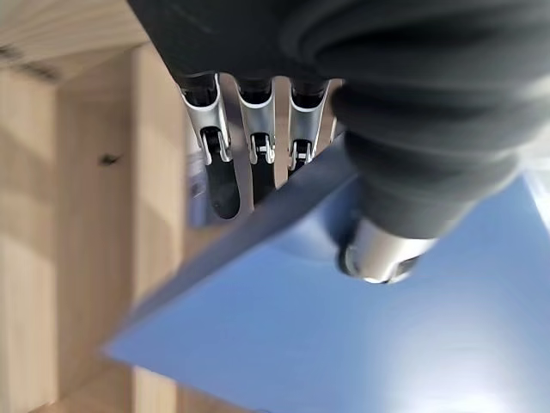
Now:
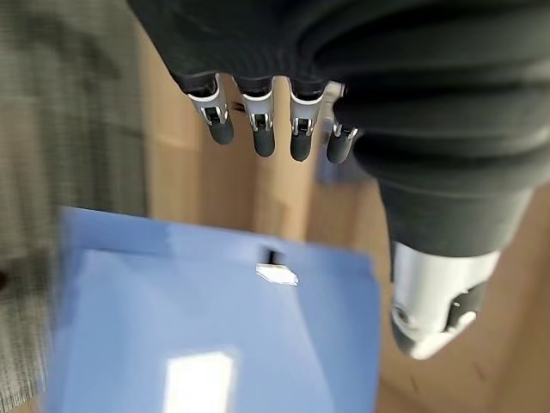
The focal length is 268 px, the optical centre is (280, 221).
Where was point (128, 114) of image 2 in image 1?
out of view
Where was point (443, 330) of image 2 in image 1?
moved
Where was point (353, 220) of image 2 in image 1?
hidden
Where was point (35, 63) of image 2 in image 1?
out of view
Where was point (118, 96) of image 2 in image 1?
out of view
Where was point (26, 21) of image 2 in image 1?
out of view
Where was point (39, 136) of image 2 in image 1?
out of view
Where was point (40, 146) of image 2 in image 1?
out of view
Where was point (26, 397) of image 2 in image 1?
out of view
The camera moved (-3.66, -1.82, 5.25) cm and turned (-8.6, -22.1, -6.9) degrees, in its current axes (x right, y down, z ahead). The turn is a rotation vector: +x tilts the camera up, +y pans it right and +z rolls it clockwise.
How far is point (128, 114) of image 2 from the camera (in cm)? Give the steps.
Same point in image 1: out of view, so can't triangulate
Depth ≈ 62.2 cm
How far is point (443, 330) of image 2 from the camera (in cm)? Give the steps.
Same point in image 1: it moved, so can't triangulate
Depth ≈ 7.1 cm
